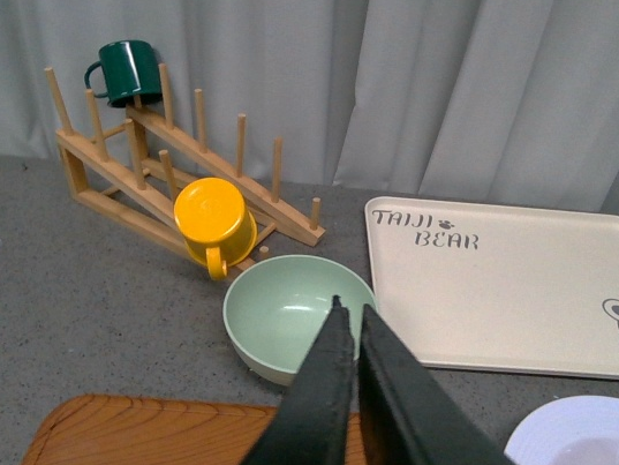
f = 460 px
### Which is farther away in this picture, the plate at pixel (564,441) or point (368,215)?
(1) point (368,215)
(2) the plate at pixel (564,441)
1

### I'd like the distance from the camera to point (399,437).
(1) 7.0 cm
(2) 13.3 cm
1

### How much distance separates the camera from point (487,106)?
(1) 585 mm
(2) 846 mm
1

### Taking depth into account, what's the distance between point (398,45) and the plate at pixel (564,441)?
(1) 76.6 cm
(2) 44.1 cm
2

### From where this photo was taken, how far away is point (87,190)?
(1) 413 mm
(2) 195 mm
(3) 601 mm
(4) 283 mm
3

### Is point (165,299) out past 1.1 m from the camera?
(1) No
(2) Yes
1

